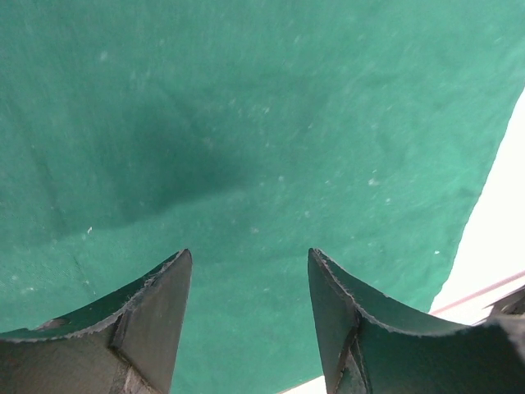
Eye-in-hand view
The side-to-side move that centers the gripper on the green cloth near [244, 133] is 0.3 cm to the left.
